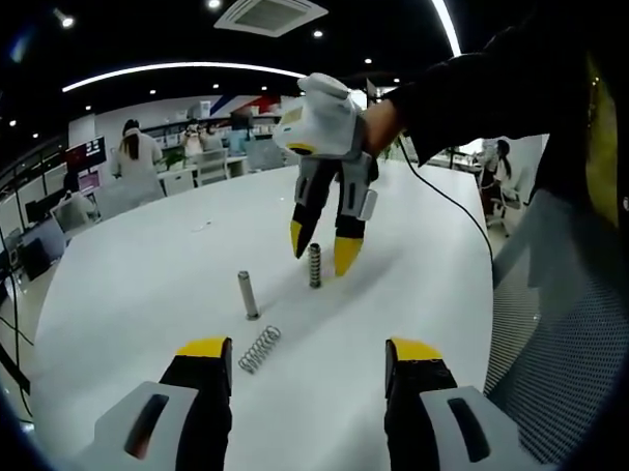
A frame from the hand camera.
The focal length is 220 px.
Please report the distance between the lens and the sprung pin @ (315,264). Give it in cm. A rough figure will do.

26

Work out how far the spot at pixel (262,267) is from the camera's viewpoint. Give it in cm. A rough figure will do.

32

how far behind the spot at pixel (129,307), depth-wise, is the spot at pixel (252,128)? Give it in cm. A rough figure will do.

381

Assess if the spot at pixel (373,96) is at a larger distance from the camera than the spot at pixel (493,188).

Nope.

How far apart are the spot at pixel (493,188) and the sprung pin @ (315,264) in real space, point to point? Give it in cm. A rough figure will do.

319

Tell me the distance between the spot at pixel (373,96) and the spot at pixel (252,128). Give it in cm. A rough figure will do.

294

